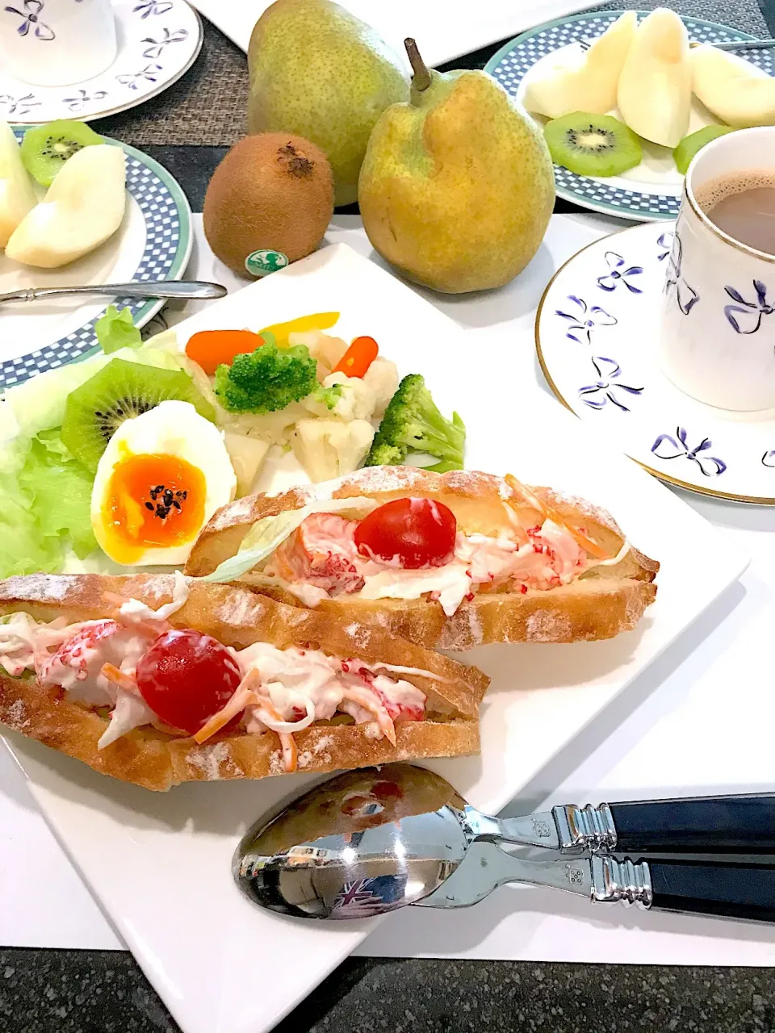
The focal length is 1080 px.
Based on the photo, the length of the baguette sandwich located at (434, 558) is estimated at fourteen centimetres.
The object referred to as the kiwi slice located at (121, 404) is roughly five centimetres long.
A gripper closing on the halved soft boiled egg located at (159, 486) needs an opening of about four centimetres.
Side to side, the width of the green pear located at (456, 181) is about ten centimetres.
